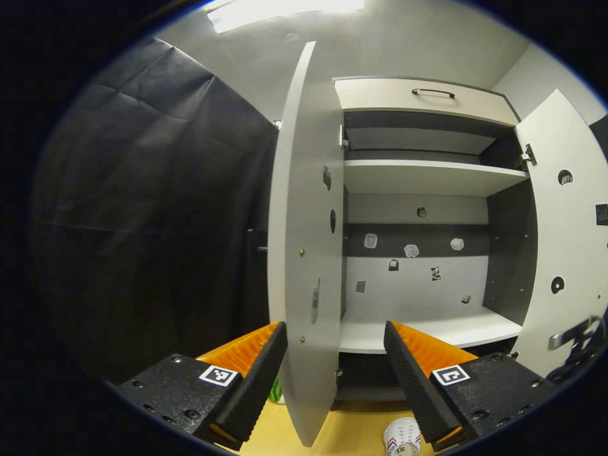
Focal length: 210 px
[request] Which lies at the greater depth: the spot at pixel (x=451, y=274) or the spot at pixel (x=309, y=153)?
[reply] spot at pixel (x=451, y=274)
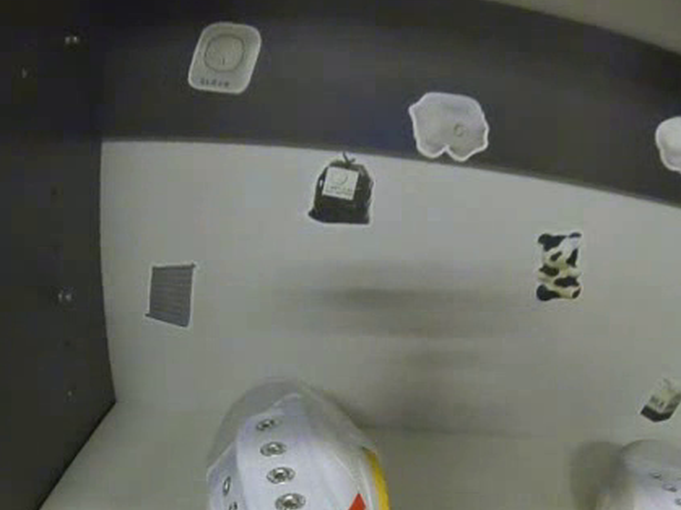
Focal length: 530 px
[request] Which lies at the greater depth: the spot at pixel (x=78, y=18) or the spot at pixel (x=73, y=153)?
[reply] spot at pixel (x=73, y=153)
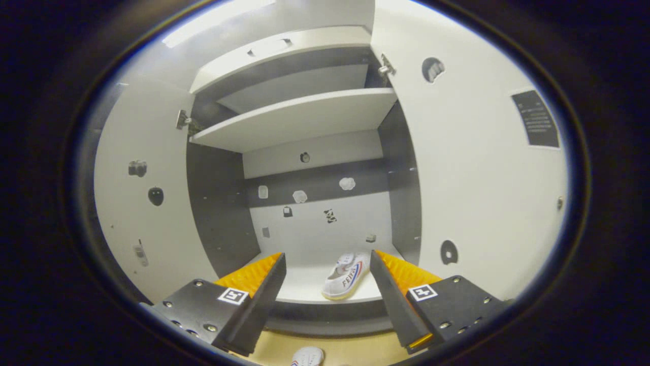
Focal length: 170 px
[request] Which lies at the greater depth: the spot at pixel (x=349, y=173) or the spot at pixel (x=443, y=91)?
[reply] spot at pixel (x=349, y=173)
